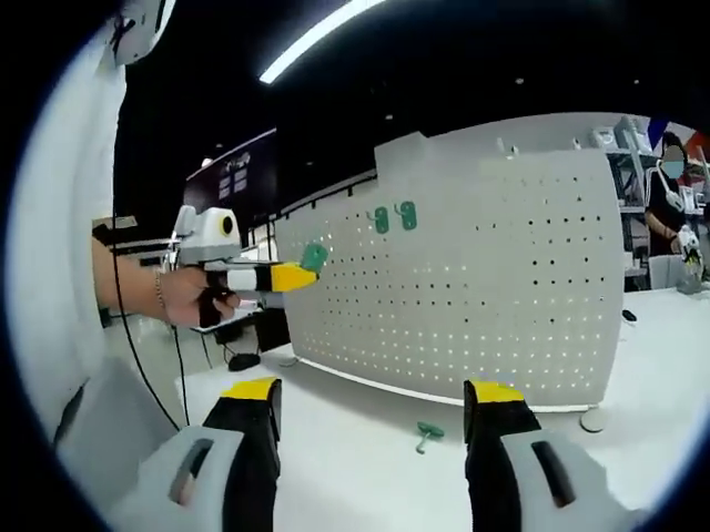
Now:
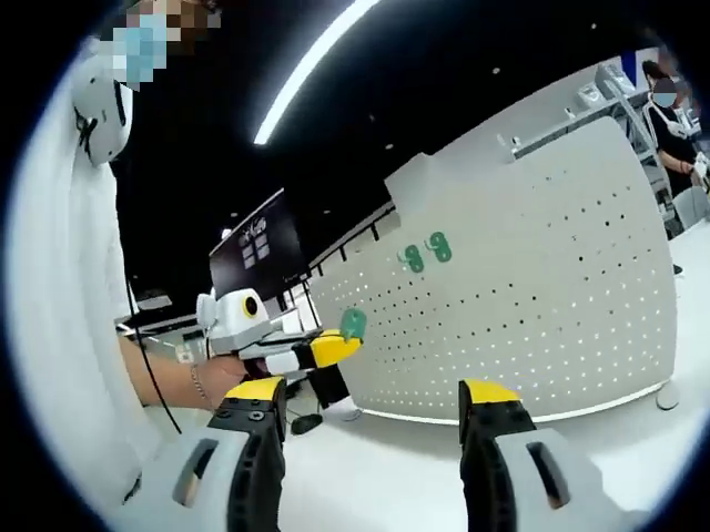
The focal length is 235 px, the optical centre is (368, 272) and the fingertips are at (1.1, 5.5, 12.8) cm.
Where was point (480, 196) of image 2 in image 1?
[458, 181]
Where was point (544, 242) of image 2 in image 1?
[505, 239]
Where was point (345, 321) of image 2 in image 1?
[307, 254]
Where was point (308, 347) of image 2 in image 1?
[269, 270]
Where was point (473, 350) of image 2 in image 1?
[415, 320]
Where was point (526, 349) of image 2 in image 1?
[464, 331]
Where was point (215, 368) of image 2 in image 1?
[179, 279]
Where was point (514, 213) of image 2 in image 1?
[485, 203]
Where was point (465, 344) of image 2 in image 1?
[410, 312]
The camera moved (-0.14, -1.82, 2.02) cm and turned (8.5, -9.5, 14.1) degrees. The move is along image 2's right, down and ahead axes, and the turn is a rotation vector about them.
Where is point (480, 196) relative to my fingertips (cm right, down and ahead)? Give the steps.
In image 1: (458, 181)
Lens distortion: too large to triangulate
Depth by eye ≈ 27.4 cm
Right of the camera ≈ 14.8 cm
Down from the camera ≈ -10.0 cm
Offset = (right, down, depth) − fingertips = (14.8, -10.0, 27.4) − (1.1, 5.5, 12.8) = (13.7, -15.5, 14.6) cm
Would the fingertips close on that exact spot? no
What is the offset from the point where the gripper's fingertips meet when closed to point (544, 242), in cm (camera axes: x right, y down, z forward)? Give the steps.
In image 1: (505, 239)
Lens distortion: too large to triangulate
Depth by eye ≈ 22.5 cm
Right of the camera ≈ 21.2 cm
Down from the camera ≈ -3.7 cm
Offset = (right, down, depth) − fingertips = (21.2, -3.7, 22.5) − (1.1, 5.5, 12.8) = (20.1, -9.2, 9.7) cm
Would the fingertips close on that exact spot? no
